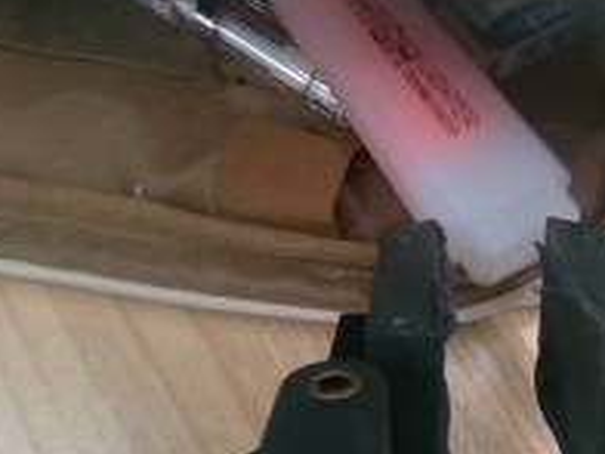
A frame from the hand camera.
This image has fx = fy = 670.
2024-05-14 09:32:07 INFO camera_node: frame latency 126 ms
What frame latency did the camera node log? The camera node logged a frame latency of 126 ms.
How far is point x=381, y=103 from me, looking through this camera, in centimeters? Reply in plain English. 11.1 cm from the camera.
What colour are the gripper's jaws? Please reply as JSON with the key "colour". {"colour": "black"}
If you measured from the camera, would point x=20, y=217 or point x=550, y=390 be closer? Reply in plain English. Point x=550, y=390 is the nearer one.
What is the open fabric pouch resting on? A light wooden surface
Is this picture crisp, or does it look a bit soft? It looks soft and a bit blurry, without much fine detail.
camera to point x=158, y=359 longer than camera to the spot at x=430, y=100? yep
